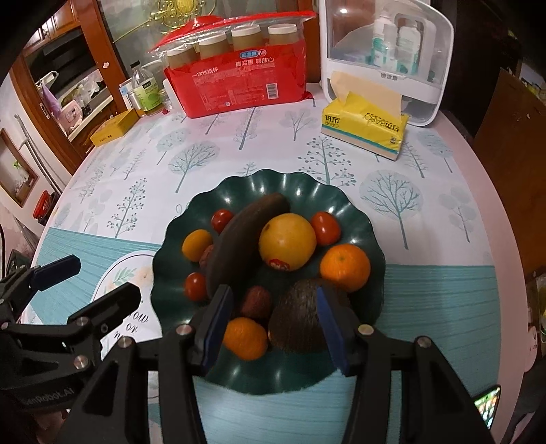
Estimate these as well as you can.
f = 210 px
the big yellow fruit at x=287, y=244 - width	2 in
the yellow tissue pack at x=355, y=121 to the big yellow fruit at x=287, y=244 straight line	9 in
estimated depth of the big yellow fruit at x=287, y=244	7 in
